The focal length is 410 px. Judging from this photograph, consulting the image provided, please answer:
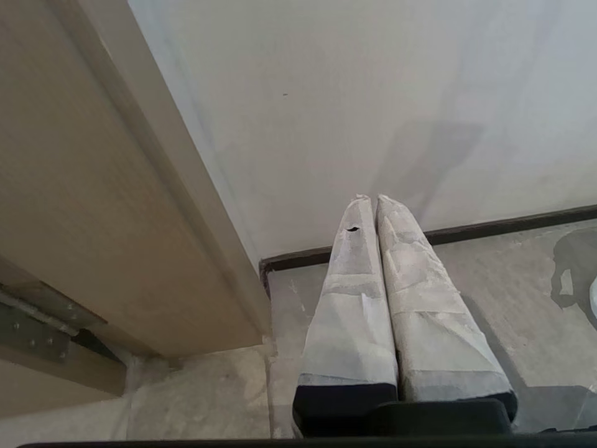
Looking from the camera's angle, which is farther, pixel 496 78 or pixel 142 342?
pixel 142 342

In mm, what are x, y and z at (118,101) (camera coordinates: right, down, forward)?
(-126, -87, 301)

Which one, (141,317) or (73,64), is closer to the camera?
(73,64)

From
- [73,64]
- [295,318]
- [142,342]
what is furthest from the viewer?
[295,318]

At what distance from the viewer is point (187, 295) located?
21.42 inches

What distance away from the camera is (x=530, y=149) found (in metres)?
0.625

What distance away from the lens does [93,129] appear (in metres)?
0.309

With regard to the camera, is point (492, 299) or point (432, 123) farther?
point (492, 299)

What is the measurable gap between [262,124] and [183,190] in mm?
183

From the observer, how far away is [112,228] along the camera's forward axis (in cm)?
40.6

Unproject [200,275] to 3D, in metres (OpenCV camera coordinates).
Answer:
(-0.116, 0.063, 0.502)

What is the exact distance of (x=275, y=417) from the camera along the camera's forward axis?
0.699m

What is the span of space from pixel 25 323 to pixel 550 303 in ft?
2.840

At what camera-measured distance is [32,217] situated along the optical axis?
0.384 metres

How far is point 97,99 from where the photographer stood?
289 millimetres

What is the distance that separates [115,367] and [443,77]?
694 millimetres

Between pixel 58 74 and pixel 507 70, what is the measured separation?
0.477 meters

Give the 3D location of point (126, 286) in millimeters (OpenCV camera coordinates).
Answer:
(-205, 75, 508)

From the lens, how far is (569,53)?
473mm

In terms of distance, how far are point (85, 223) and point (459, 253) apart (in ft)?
2.251

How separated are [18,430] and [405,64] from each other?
0.848 meters

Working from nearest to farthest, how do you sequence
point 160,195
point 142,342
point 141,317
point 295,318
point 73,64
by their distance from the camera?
point 73,64 < point 160,195 < point 141,317 < point 142,342 < point 295,318

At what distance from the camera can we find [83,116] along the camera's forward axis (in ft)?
0.978
